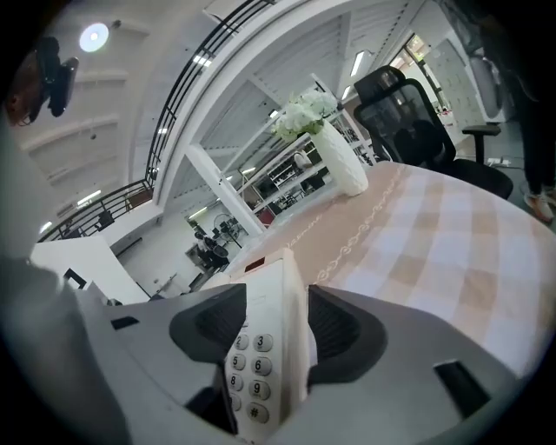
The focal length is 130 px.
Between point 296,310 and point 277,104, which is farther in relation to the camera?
point 277,104

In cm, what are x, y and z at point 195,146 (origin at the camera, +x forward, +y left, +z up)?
(186.8, 140.9, 126.1)

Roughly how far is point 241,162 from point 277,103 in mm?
1848

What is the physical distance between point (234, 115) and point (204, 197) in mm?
3449

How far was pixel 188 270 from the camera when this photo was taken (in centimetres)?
370.4

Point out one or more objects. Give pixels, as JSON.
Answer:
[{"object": "telephone", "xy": [266, 348]}]

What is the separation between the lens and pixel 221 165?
12.040 ft

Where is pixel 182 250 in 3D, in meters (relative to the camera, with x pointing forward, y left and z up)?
(3.800, 3.203, -1.048)

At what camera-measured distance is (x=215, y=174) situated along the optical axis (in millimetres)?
2000

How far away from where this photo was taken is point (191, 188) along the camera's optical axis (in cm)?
385.1

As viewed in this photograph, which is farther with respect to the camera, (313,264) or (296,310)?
(313,264)

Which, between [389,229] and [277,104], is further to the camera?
[277,104]

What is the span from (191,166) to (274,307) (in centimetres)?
362.2

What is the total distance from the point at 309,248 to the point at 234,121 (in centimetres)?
329.4

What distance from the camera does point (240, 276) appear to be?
17.4cm

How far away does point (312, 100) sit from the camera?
0.623 ft

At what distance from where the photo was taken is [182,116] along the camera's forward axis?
1457 mm

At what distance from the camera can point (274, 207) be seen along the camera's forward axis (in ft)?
9.33
